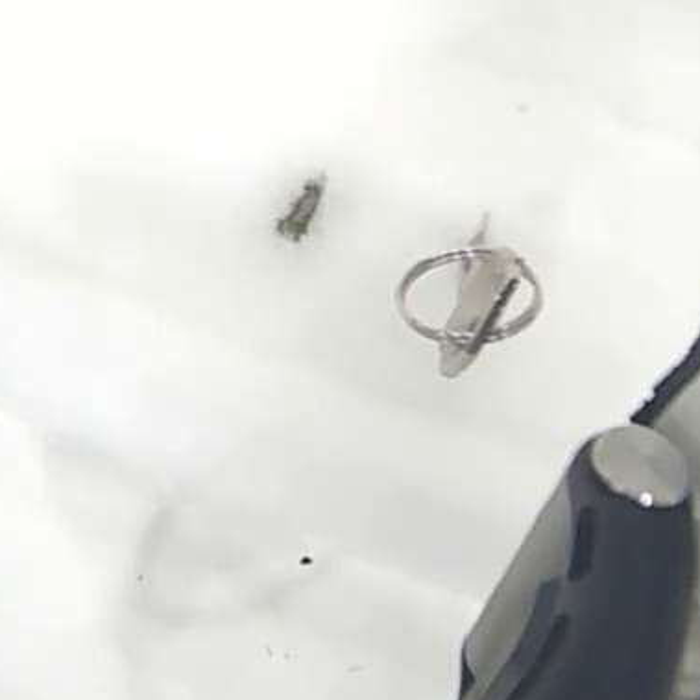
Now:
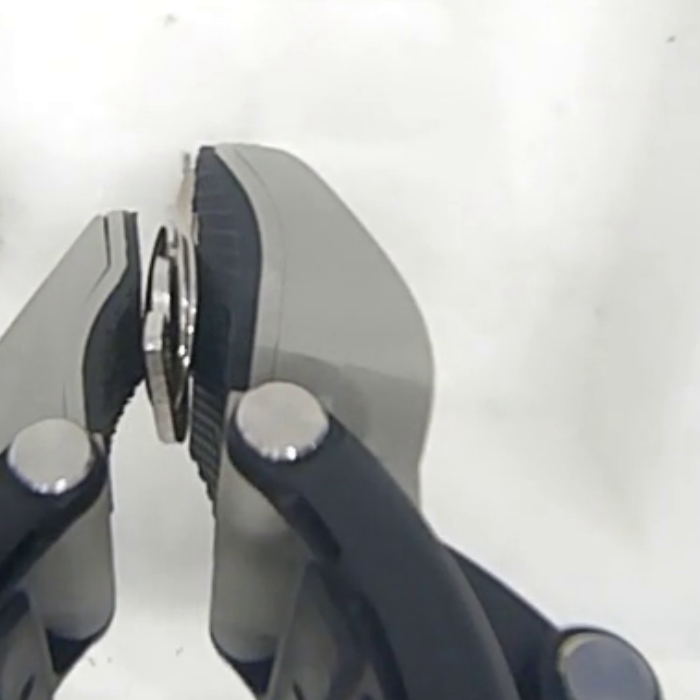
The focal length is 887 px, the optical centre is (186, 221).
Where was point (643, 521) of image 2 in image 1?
out of view
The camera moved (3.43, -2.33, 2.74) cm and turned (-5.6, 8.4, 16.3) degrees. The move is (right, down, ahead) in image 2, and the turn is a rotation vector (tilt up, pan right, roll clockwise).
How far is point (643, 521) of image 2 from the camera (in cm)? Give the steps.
Match in image 1: out of view, so can't triangulate
Depth ≈ 20.8 cm
